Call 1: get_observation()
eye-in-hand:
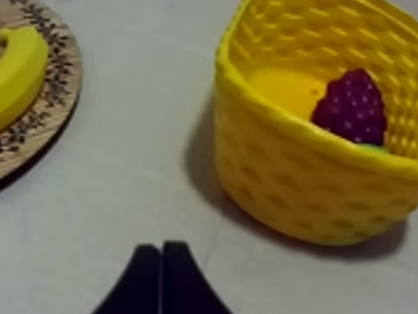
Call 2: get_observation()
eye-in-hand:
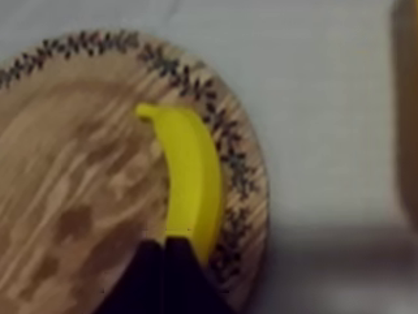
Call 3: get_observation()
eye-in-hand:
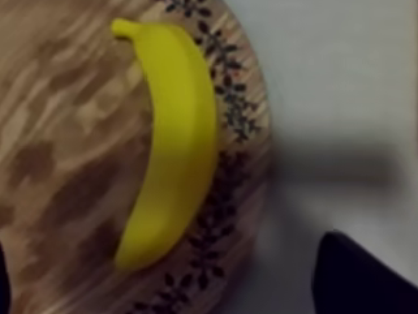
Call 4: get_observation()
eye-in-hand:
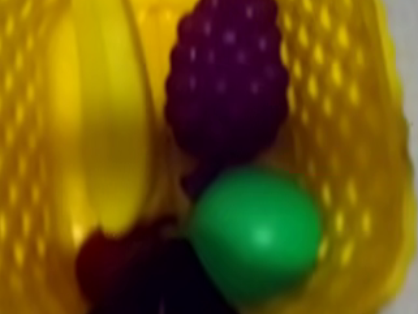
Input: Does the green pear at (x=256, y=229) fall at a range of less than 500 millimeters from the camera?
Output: yes
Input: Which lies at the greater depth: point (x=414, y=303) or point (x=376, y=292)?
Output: In terms of distance to the camera, between point (x=414, y=303) and point (x=376, y=292) the larger belongs to point (x=414, y=303).
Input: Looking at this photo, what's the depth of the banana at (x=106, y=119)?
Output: Measured from the camera, the banana at (x=106, y=119) is 256 millimeters away.
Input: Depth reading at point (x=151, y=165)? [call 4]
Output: The scene depth at point (x=151, y=165) is 256 millimeters.
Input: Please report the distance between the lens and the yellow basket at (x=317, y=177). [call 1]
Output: The yellow basket at (x=317, y=177) appears at a camera distance of 284 millimeters.
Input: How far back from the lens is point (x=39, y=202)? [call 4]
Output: Point (x=39, y=202) is at a depth of 244 millimeters.
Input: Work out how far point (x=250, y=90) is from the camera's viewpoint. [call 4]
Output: The camera is separated from point (x=250, y=90) by 240 millimeters.
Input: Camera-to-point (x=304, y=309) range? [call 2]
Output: From where the picture was taken, point (x=304, y=309) is about 317 millimeters away.
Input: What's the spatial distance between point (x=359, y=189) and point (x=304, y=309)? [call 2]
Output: Taking depth into account, point (x=359, y=189) and point (x=304, y=309) are 89 millimeters apart.
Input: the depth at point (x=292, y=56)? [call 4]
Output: The camera sees point (x=292, y=56) at a depth of 269 millimeters.
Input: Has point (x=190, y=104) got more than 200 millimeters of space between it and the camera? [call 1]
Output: yes
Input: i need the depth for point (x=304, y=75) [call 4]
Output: The picture puts point (x=304, y=75) at a depth of 260 millimeters.
